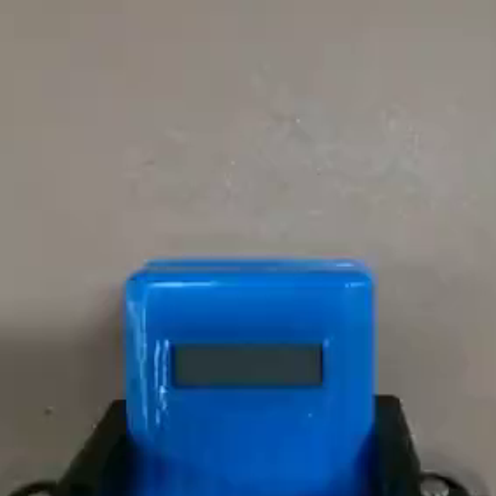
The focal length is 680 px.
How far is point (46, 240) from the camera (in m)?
0.171
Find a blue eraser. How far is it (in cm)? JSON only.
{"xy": [246, 377], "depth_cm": 13.2}
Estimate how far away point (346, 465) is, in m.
0.133
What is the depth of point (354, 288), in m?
0.133
